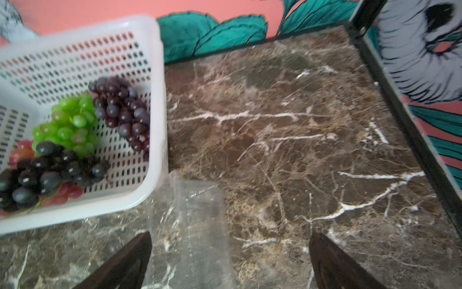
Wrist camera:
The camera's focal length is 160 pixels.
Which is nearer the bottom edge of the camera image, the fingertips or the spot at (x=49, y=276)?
The spot at (x=49, y=276).

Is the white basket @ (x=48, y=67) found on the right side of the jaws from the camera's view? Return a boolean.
False

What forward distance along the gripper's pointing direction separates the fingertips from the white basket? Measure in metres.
About 0.238 meters.

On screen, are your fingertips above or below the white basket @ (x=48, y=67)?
Below.

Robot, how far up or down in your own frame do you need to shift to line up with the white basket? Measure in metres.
Up: 0.080 meters.

